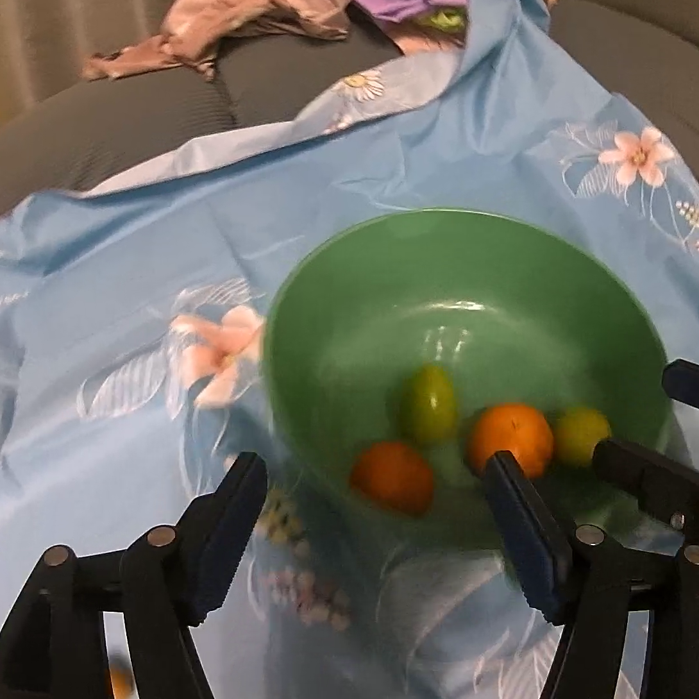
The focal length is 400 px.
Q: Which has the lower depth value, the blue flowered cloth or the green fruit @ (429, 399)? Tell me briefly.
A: That's the green fruit.
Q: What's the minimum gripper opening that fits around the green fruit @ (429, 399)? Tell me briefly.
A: About 1.2 in, judging by the image.
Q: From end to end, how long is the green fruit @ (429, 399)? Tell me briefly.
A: Roughly 1.7 in at its longest.
